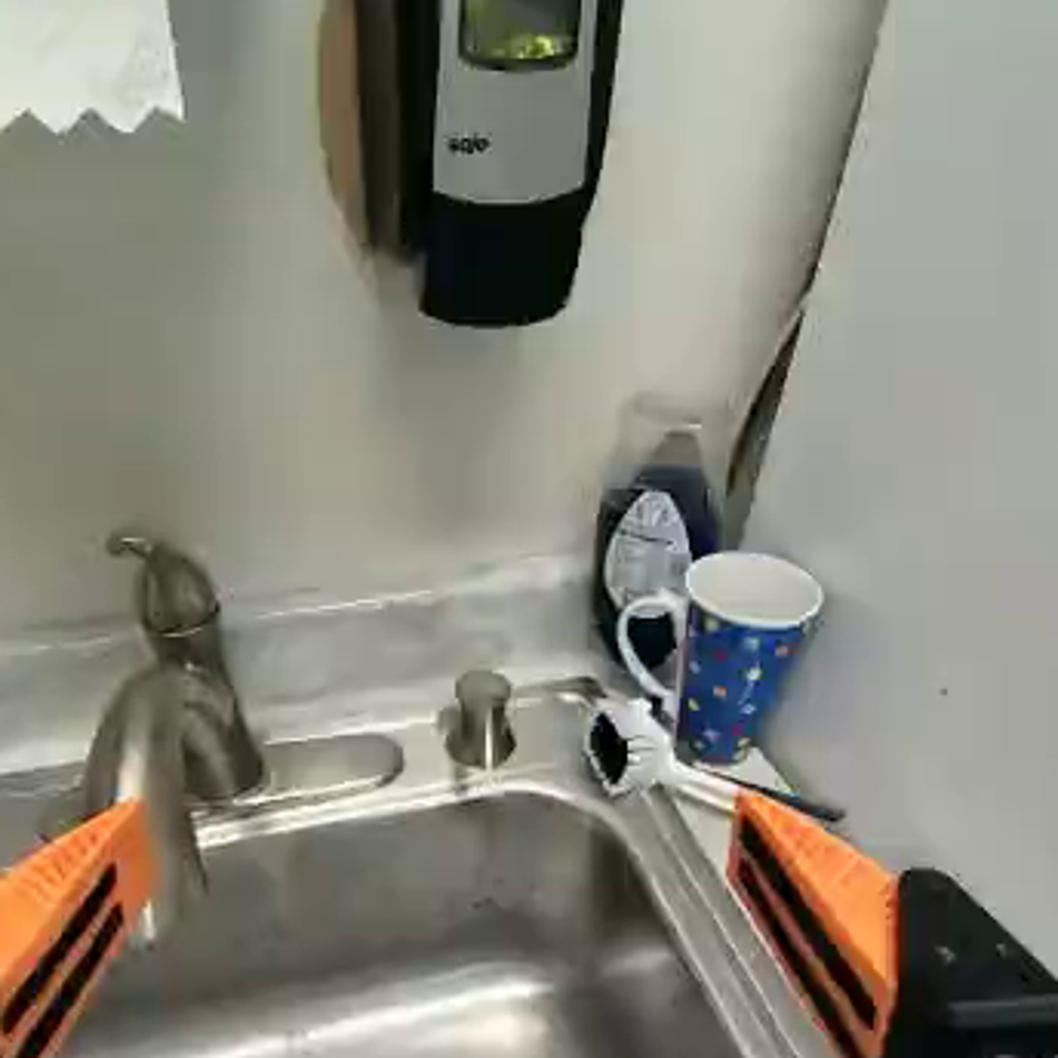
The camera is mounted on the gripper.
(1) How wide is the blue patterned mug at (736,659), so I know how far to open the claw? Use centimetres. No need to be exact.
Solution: 14 centimetres
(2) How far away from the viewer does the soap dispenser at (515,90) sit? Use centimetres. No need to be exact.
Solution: 34 centimetres
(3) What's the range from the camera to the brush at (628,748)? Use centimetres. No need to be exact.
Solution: 51 centimetres
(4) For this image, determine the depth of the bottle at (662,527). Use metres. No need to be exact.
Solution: 0.52 metres
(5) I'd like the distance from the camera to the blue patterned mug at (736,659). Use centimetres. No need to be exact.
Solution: 49 centimetres
